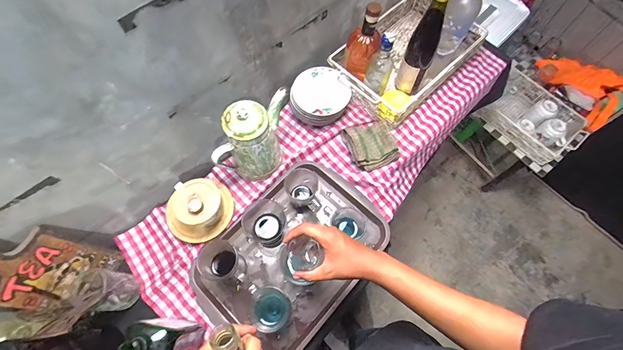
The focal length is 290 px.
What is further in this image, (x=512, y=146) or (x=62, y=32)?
(x=512, y=146)

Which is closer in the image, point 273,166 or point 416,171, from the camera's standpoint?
point 273,166

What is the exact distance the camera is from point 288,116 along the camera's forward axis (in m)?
0.830

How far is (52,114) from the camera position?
0.411 m

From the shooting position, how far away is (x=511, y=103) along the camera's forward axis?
4.190 ft

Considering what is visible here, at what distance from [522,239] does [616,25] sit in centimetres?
99.2

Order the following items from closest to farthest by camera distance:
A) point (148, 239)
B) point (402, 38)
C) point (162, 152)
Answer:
point (162, 152) < point (148, 239) < point (402, 38)

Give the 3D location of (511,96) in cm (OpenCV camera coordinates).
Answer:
(86.2, -34.2, 127.0)

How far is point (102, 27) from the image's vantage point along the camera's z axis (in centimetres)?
38.8

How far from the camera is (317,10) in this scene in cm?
68.4

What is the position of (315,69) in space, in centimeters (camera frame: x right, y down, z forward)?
(1.0, -28.0, 78.1)

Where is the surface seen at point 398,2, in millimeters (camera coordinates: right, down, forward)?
(262, -522, 889)

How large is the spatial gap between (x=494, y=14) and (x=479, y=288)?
125.9 centimetres

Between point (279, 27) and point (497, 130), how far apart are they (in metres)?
1.042

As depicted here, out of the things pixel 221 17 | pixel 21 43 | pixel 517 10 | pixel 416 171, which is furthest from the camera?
pixel 517 10

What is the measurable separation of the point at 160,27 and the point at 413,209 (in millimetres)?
1478

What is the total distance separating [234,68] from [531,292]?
1602mm

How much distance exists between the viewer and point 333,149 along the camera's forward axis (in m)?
0.786

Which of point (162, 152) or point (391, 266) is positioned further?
point (162, 152)

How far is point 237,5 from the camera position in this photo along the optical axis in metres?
0.508

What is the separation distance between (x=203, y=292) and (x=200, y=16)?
551 mm

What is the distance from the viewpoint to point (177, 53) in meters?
0.489

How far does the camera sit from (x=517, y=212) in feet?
5.136
